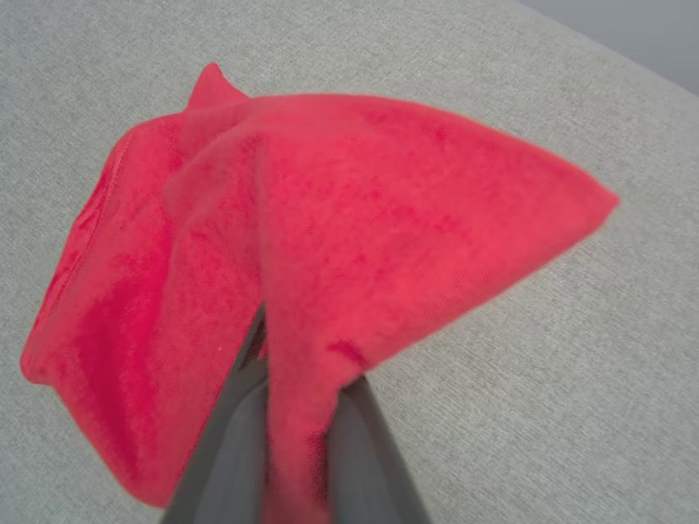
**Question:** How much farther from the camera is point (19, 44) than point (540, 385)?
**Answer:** That's about 4.5cm.

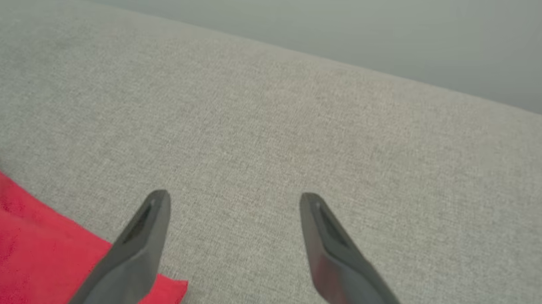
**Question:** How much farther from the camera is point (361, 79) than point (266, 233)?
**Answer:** That's about 12.4cm.

